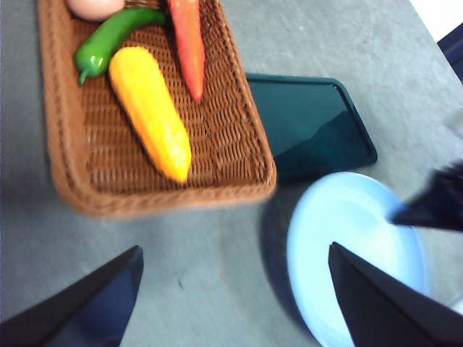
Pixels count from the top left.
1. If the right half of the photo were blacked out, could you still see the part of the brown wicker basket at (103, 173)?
yes
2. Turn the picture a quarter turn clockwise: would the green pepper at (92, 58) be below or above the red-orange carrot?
above
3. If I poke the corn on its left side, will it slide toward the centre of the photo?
yes
